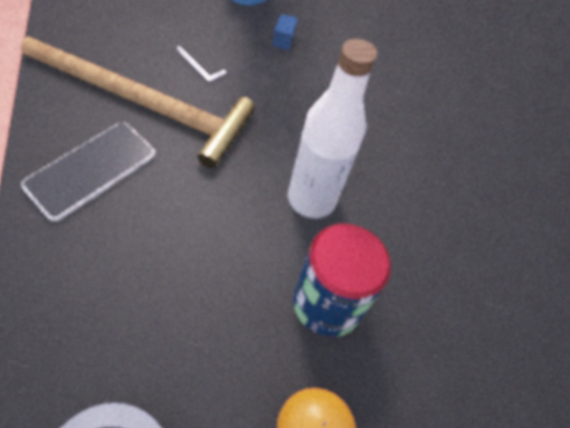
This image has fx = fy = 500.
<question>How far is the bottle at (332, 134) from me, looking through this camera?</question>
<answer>48.5 cm.</answer>
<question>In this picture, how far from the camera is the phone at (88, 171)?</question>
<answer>58.9 cm.</answer>
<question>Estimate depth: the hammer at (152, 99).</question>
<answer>64.2 cm.</answer>
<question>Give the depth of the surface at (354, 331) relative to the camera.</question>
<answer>54.3 cm.</answer>
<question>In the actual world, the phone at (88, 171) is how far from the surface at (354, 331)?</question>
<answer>35.7 cm.</answer>
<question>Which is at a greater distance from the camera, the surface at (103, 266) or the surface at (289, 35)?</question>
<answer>The surface at (289, 35).</answer>
